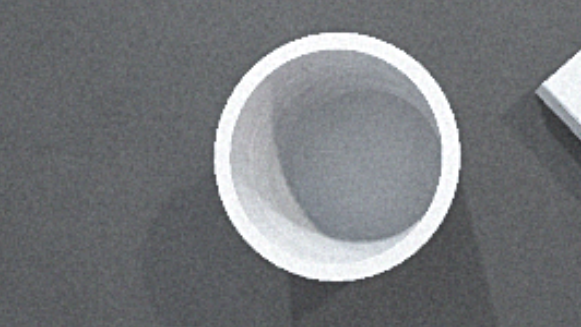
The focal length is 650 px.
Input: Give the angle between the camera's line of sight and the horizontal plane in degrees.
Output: 76 deg.
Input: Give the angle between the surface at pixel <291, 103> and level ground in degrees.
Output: 90 deg.
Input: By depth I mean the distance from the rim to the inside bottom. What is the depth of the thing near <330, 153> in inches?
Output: 3.2 inches.
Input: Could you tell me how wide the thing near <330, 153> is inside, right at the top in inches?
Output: 2.5 inches.
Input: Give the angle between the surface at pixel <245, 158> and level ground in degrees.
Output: 90 deg.
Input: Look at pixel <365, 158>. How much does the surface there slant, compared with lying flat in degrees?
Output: 0 deg.
